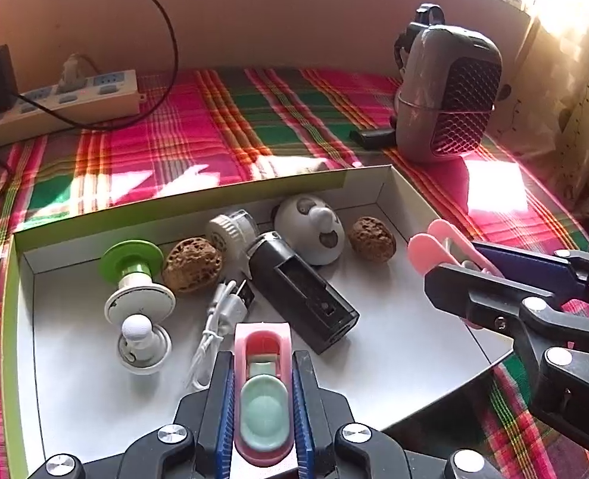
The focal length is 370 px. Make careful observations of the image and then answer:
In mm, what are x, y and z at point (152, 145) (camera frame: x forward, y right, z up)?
(283, -117, 80)

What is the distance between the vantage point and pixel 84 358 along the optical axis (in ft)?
0.489

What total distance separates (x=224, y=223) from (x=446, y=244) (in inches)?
4.32

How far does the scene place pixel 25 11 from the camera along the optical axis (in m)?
0.281

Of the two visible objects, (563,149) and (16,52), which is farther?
(563,149)

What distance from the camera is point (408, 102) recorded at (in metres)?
0.294

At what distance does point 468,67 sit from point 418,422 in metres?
0.273

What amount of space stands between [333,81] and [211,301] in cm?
38.5

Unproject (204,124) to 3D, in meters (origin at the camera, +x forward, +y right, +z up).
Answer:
(0.322, -0.081, 0.108)

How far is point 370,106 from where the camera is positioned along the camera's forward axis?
41.8 cm

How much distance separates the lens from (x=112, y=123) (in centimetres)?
30.9

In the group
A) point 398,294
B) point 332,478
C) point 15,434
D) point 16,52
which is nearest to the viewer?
point 332,478

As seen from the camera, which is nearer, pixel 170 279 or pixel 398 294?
pixel 170 279

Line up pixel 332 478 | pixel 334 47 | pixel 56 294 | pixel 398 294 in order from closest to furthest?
pixel 332 478
pixel 56 294
pixel 398 294
pixel 334 47

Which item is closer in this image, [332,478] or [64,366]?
[332,478]

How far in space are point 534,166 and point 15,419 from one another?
2.693 ft

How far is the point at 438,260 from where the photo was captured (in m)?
0.140

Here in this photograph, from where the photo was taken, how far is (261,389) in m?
0.097

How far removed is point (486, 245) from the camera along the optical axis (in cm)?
14.4

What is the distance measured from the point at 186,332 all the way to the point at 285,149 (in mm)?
189

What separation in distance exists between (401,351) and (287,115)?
0.262 meters

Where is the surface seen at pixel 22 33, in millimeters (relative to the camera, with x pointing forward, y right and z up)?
(296, -313, 258)

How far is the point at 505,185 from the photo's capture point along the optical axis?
35.0 cm
